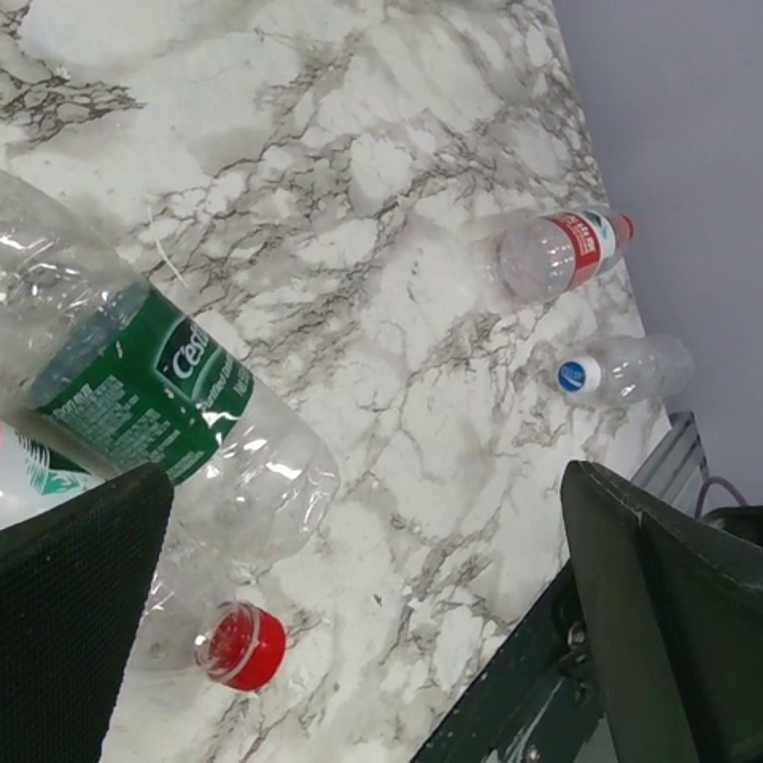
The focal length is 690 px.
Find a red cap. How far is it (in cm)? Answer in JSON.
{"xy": [244, 647], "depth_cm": 27.0}
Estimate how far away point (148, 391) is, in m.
0.240
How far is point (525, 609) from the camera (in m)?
0.507
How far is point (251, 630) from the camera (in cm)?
27.4
